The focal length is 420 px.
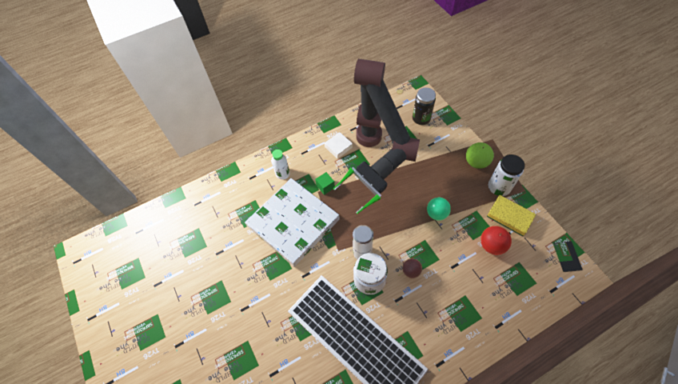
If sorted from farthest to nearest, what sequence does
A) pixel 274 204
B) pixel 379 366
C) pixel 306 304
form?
1. pixel 274 204
2. pixel 306 304
3. pixel 379 366

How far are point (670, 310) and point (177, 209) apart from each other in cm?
201.3

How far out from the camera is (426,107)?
4.305 feet

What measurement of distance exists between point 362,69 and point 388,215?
0.43m

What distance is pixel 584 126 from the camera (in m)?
2.26

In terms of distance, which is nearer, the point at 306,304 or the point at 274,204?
the point at 306,304

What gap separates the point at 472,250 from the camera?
3.853 ft

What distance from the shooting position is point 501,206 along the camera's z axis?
120.9 cm

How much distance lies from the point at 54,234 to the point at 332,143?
1.59 m

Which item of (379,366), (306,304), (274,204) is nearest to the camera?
(379,366)

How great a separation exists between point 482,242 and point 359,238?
351 mm

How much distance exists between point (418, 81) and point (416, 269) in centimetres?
72.0

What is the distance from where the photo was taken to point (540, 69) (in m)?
2.47

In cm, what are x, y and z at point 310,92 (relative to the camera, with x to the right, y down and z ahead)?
(-16.7, -58.4, 244.8)

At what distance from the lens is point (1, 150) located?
2.32 meters

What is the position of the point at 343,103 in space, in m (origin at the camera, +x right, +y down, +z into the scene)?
(0.025, -0.508, 2.397)

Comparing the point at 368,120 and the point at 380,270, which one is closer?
the point at 380,270

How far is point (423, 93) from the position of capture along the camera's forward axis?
1306 millimetres

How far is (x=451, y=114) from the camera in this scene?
141.4 centimetres

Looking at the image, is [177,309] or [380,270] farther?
[177,309]

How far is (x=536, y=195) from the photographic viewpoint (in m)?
2.06

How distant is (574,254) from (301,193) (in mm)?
790

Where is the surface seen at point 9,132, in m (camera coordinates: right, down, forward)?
(-1.183, -0.214, 1.500)
